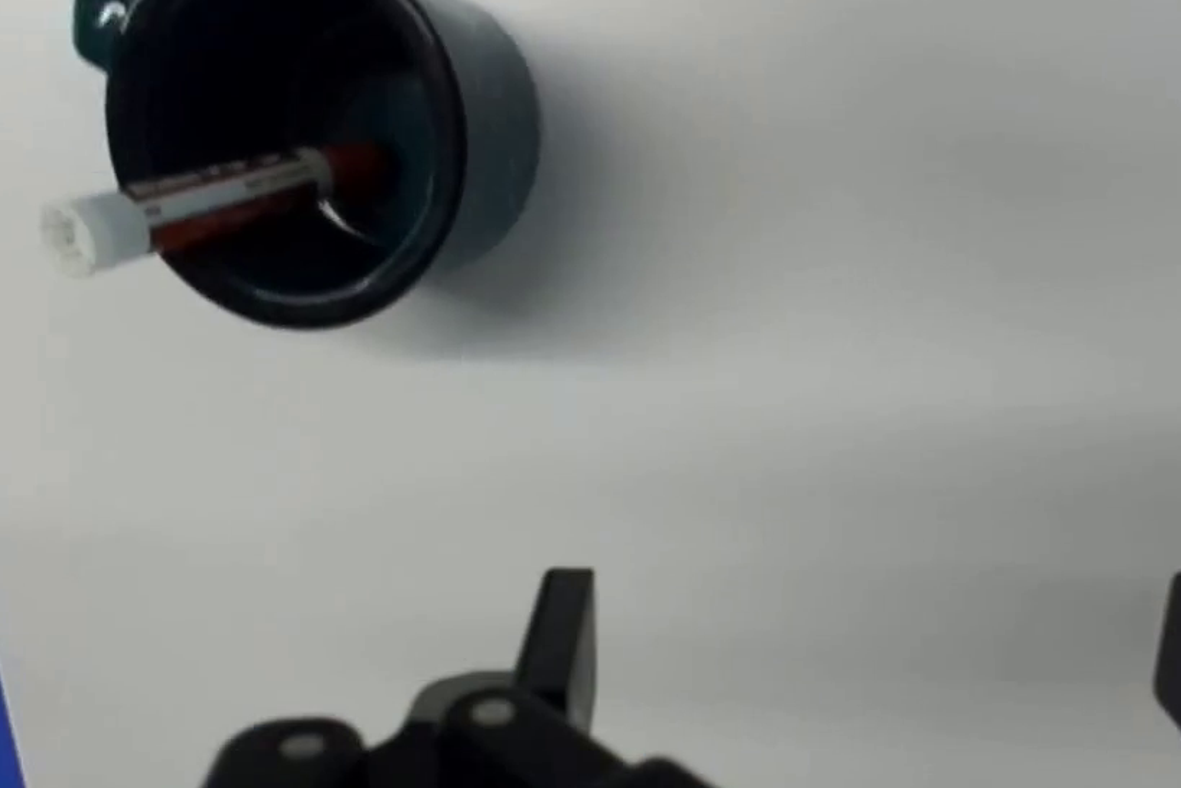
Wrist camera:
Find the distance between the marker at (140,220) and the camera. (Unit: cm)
About 26.8 cm.

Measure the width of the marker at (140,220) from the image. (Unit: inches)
About 0.7 in.

